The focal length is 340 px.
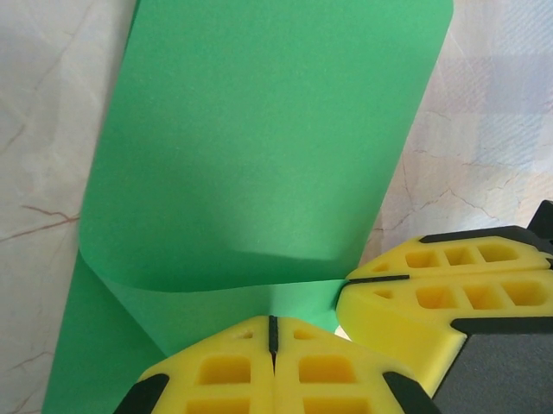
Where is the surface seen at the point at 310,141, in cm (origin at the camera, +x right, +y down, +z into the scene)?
(1.1, -1.9, 9.9)

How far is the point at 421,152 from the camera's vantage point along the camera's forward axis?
14.5 cm

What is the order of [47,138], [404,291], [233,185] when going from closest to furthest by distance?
1. [47,138]
2. [233,185]
3. [404,291]

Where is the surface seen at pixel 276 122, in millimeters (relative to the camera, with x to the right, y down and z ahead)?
(1, -23, 89)

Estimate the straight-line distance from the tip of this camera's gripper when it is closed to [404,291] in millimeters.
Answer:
44

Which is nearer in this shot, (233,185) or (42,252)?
(42,252)

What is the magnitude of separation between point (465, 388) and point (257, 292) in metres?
0.063

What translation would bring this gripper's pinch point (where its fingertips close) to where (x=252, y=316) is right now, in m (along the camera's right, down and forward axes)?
(-0.006, -0.005, 0.001)

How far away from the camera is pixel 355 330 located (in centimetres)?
11.3

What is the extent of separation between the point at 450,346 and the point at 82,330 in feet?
0.289

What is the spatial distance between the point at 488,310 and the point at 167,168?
9.1cm

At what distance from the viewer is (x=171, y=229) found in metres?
0.077

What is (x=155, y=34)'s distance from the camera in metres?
0.065

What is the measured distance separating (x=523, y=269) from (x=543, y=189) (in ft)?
0.919

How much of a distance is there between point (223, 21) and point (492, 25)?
5.96 inches

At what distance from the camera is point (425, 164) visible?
0.492 ft

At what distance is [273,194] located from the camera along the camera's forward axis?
9.4cm

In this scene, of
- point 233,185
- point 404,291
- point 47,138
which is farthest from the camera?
point 404,291

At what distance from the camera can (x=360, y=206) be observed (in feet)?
0.405

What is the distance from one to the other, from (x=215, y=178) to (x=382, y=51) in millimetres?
73

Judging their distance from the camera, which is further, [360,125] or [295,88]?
[360,125]

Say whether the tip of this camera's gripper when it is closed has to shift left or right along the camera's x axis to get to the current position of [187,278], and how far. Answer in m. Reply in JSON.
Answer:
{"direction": "left", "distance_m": 0.021}

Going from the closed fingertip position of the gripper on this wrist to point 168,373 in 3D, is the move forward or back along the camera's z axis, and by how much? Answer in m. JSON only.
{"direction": "back", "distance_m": 0.029}

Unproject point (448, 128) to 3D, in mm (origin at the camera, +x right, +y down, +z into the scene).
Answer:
(82, -37, 156)

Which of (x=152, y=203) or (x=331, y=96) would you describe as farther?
(x=331, y=96)

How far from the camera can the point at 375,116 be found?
4.61 inches

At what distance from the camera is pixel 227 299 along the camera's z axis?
8.7cm
